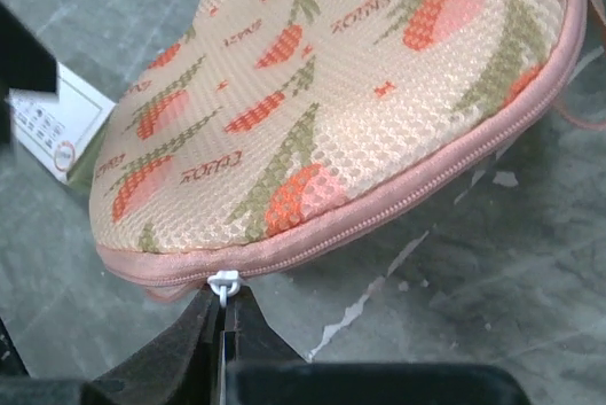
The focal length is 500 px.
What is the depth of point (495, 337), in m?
0.191
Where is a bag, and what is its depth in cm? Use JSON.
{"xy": [354, 72], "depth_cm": 14.2}
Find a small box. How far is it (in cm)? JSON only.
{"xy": [57, 122], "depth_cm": 29.0}
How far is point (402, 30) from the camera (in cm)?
14.1
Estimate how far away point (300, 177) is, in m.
0.125
